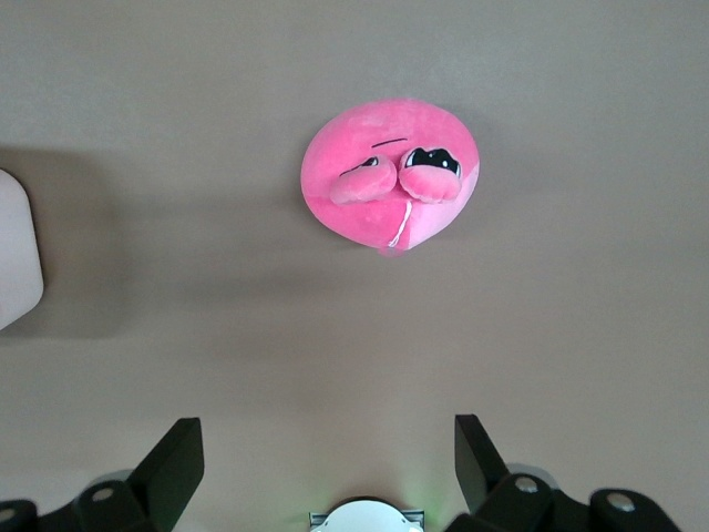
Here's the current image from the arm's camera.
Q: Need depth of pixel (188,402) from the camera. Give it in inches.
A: about 25.0 in
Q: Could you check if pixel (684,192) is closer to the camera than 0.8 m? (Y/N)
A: Y
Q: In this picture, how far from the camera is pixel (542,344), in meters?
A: about 0.602 m
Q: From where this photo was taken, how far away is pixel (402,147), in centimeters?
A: about 40.2 cm
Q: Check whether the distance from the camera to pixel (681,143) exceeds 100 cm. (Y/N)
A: N
